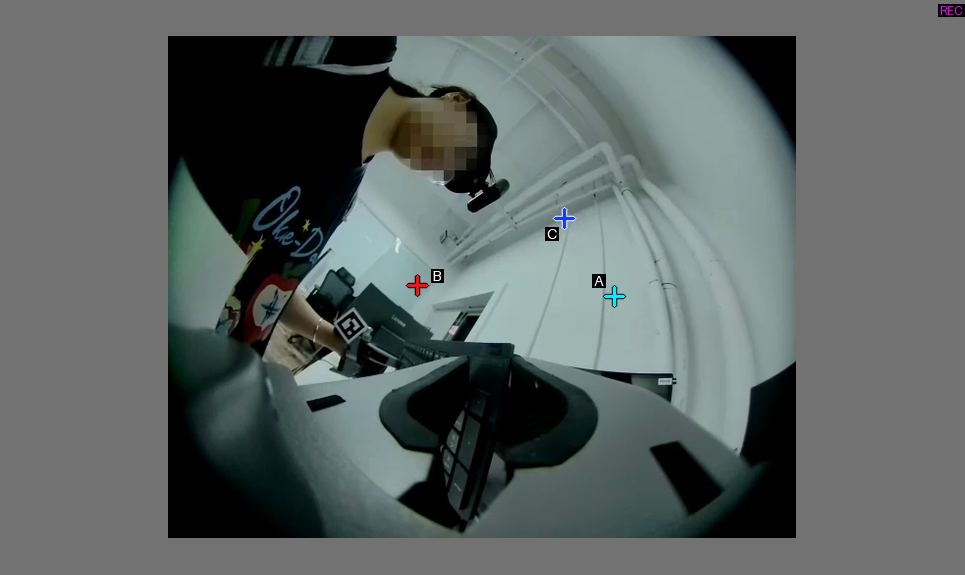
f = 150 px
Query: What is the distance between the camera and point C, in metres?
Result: around 1.46 m
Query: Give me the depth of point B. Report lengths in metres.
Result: around 3.03 m
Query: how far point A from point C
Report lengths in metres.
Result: around 1.26 m
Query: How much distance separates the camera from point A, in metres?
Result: around 0.52 m
